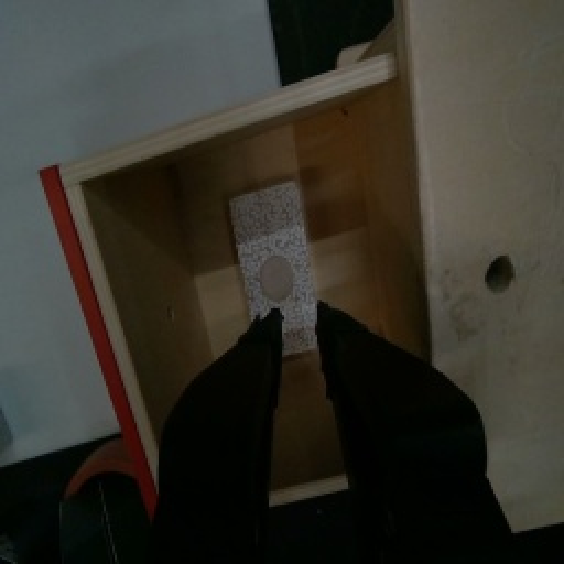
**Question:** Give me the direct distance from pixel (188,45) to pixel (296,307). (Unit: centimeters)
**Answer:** 12.1

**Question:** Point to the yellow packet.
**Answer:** Yellow packet not found.

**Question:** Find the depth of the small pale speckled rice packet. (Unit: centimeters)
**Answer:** 17.9

